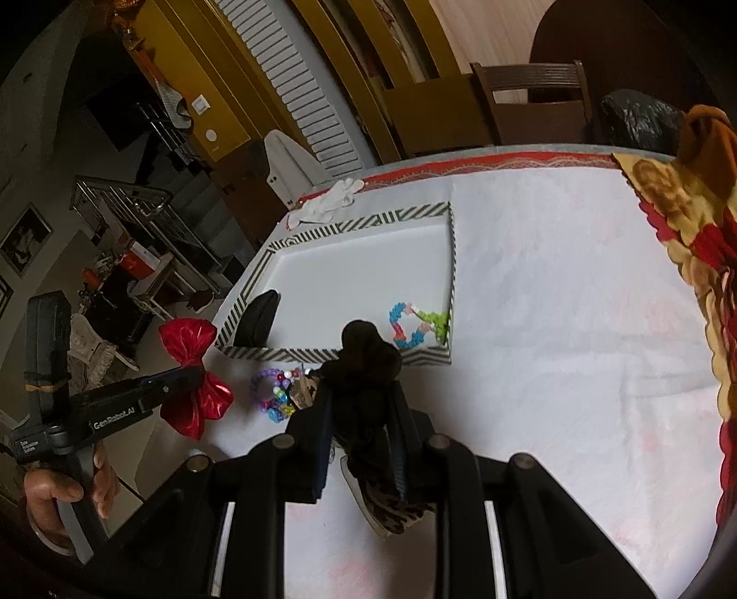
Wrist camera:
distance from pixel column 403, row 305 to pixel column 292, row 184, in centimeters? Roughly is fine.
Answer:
93 centimeters
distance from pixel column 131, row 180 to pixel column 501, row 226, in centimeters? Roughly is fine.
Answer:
469 centimeters
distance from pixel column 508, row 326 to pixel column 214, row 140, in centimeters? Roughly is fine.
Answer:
138 centimeters
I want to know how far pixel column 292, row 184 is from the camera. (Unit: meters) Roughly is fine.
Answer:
1.02 meters
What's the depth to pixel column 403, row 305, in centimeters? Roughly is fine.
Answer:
31 centimeters
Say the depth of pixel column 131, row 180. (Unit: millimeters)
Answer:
2820 millimeters
